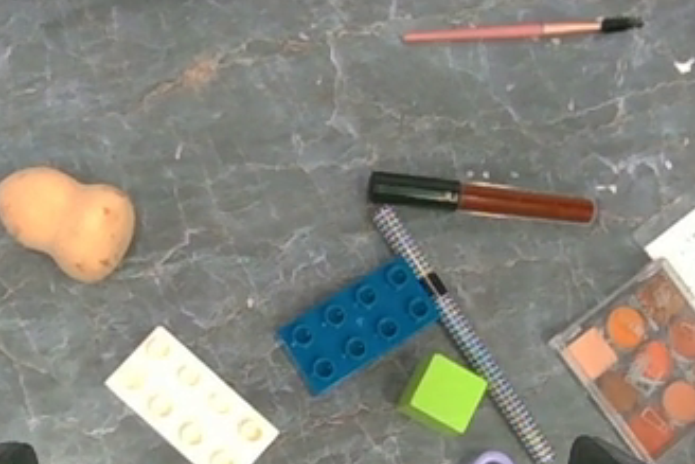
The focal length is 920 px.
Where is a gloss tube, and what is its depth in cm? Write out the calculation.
Location: (393, 189)
Endpoints: (370, 186), (595, 210)
Span in pixels = √((595 - 370)² + (210 - 186)²) = 226 px
Real span ≈ 10.2 cm
Depth = focal length × real span / span in pixels = 920 × 10.2 / 226 = 41.5 cm
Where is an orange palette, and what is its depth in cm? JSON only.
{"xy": [655, 365], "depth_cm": 40.2}
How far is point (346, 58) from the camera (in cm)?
41.0
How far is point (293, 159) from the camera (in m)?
0.399
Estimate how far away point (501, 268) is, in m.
0.404
